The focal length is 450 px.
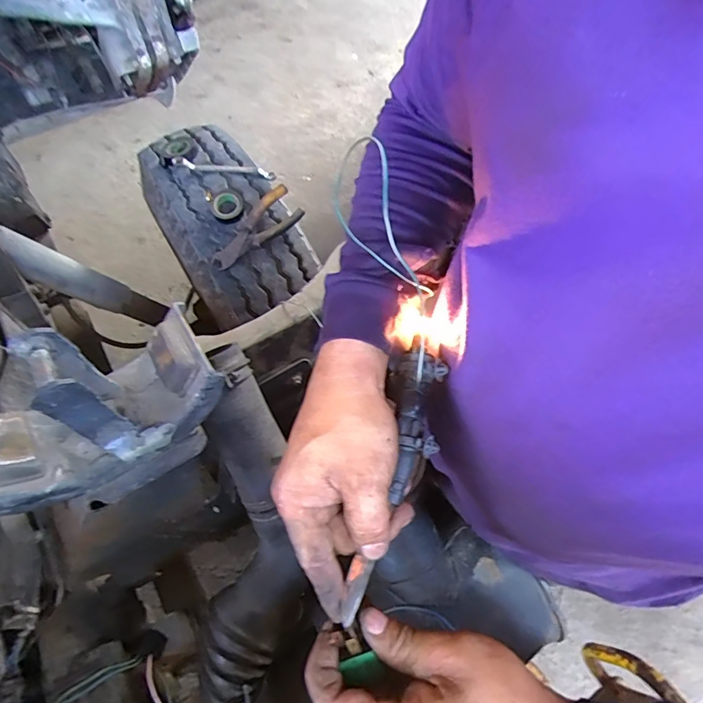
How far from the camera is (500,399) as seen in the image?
263 mm

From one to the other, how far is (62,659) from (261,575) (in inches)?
9.53

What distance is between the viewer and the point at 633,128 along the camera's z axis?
0.555ft

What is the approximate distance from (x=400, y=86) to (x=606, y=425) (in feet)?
0.964

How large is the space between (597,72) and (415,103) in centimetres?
18.9

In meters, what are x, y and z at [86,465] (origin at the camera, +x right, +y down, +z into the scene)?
(-0.237, 0.102, 0.405)

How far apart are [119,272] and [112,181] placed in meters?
0.360

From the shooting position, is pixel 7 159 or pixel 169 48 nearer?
pixel 169 48

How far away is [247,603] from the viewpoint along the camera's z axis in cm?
54.0

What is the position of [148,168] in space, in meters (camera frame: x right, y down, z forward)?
(-0.344, -0.310, 0.767)

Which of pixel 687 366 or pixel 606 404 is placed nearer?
pixel 687 366

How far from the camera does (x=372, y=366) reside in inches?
11.59

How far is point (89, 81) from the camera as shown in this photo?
3.836ft

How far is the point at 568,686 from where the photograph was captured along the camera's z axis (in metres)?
1.026

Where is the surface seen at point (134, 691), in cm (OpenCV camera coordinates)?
(-25.8, 40.4, 53.9)

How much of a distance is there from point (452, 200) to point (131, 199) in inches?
57.72

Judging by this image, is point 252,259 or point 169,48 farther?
point 169,48

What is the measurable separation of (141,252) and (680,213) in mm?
1470

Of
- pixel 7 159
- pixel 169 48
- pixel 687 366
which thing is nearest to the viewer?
pixel 687 366

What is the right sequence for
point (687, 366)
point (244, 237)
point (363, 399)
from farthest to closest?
1. point (244, 237)
2. point (363, 399)
3. point (687, 366)

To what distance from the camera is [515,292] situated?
242 mm

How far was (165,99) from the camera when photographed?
47.75 inches

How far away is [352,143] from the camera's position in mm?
1737
